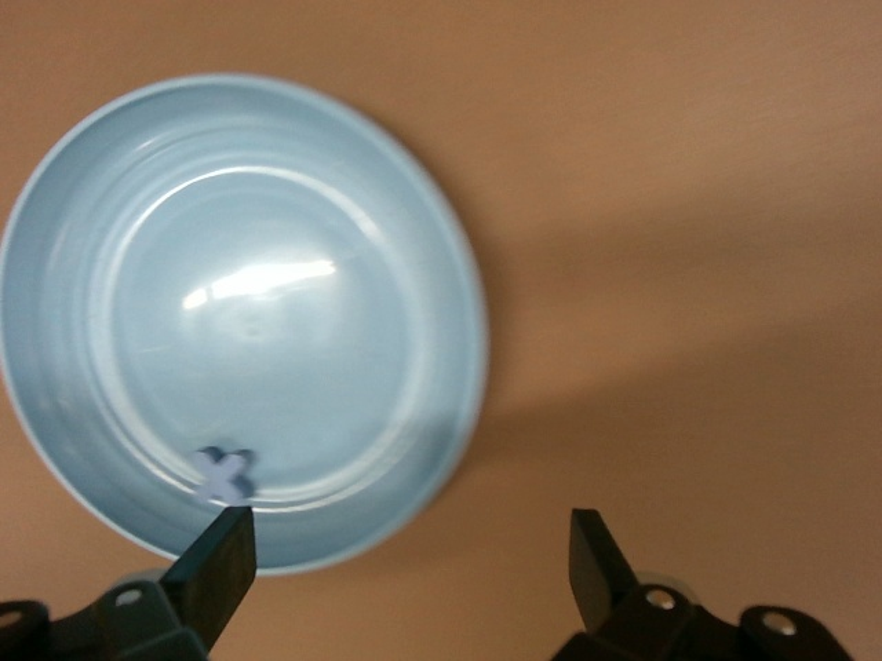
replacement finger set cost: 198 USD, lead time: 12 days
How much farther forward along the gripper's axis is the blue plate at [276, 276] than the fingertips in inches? 2.8 in
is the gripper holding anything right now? Nothing between the fingers.
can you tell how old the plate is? No, the photo doesn't show its age.
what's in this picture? A light blue plate with a small pale purple x-shaped piece on it sits on an orange-brown surface, with two dark gripper fingers at the bottom edge.
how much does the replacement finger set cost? It costs 198 USD.
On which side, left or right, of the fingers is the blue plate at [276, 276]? left
